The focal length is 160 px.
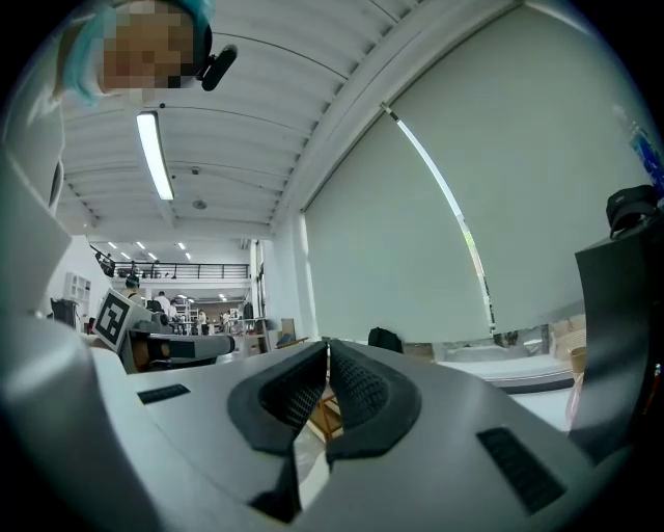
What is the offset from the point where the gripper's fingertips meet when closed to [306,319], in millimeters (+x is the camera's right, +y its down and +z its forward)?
(-328, 666, 1724)

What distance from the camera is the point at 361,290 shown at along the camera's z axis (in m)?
1.28

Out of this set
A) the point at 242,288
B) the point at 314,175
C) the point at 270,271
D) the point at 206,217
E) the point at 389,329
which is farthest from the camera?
the point at 242,288

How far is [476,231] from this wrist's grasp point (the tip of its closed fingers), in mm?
897

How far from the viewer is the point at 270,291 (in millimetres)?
3040

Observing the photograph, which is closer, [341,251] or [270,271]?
[341,251]

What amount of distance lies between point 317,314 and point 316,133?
82.02 inches

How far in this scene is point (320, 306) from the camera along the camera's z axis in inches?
71.52

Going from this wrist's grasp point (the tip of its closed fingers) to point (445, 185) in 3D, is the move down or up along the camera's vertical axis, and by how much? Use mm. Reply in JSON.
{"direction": "up", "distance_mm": 485}

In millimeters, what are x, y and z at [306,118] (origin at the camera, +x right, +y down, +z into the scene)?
(-286, -1482, 1286)

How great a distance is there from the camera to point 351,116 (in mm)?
1135

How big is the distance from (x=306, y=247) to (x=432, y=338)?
1777 mm

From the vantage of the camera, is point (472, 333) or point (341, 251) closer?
point (472, 333)

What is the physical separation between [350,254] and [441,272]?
31.24 inches

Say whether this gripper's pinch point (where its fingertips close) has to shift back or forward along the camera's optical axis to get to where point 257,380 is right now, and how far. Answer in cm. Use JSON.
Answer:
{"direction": "back", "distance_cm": 5.2}

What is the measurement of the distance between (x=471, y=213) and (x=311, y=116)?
1686mm

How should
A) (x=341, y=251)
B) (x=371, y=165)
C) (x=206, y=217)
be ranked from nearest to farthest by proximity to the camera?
(x=371, y=165), (x=341, y=251), (x=206, y=217)

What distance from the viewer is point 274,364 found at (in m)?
0.07

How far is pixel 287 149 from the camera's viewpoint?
1597 millimetres

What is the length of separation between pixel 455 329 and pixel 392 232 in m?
0.73

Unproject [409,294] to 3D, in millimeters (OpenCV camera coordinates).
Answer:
(485, 217, 936)

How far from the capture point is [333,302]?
5.240 feet

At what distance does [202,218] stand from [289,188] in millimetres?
1747

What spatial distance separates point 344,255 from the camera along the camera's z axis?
1.47 metres

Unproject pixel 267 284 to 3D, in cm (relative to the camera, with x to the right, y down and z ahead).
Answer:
(-146.4, 51.1, 324.8)

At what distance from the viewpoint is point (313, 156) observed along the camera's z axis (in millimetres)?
1553

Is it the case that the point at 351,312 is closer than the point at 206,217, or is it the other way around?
the point at 351,312
